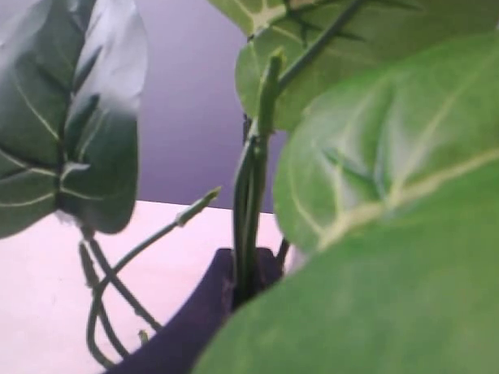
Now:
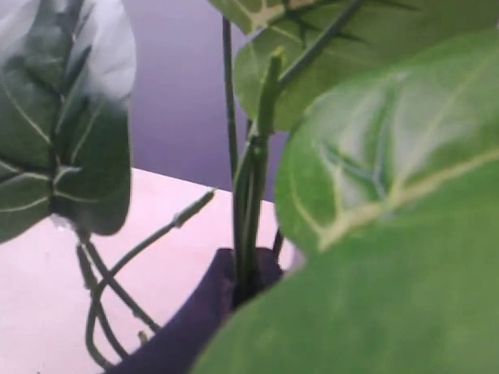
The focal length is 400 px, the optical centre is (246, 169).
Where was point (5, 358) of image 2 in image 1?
out of view
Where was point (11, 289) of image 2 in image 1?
[26, 338]
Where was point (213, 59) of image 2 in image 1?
[190, 85]
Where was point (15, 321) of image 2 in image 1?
[33, 368]
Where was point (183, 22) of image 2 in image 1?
[156, 54]
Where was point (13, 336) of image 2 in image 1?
out of view
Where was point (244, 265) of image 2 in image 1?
on the gripper
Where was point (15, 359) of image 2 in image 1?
out of view
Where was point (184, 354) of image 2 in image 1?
on the gripper
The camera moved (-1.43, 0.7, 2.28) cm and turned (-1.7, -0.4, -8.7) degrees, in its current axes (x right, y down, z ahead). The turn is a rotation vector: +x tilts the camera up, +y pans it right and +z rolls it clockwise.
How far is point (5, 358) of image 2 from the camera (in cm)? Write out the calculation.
Same point in image 1: out of view, so can't triangulate
Depth by eye ≈ 30.2 cm
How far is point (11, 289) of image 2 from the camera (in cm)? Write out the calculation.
Same point in image 1: (26, 338)
Lens distortion: small
With the camera's turn undone = (26, 338) rotated by (1.7, 0.4, 8.7) degrees = (10, 289)
Parallax in x = 10 - 11 = -1 px, too small to triangulate
Depth by eye ≈ 37.1 cm
